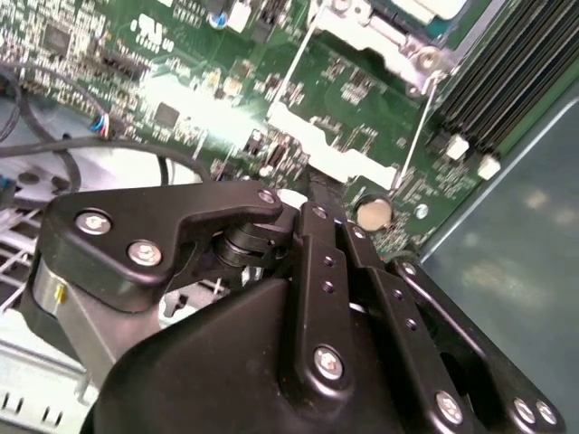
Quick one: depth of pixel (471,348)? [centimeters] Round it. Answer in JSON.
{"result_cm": 9}
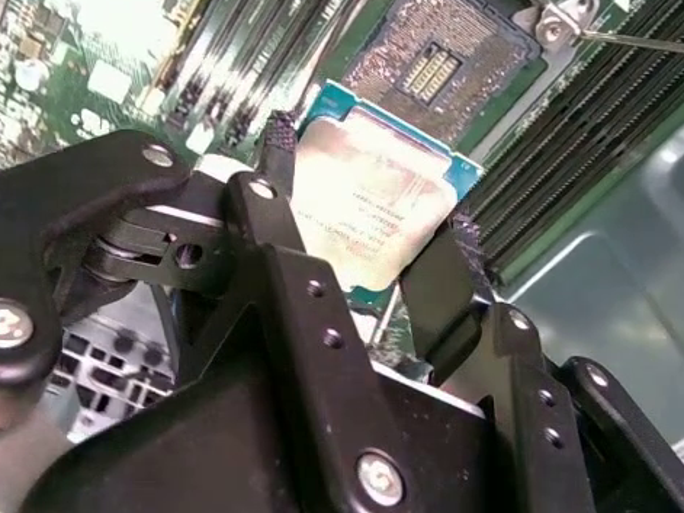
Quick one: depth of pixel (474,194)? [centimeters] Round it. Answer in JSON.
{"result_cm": 23}
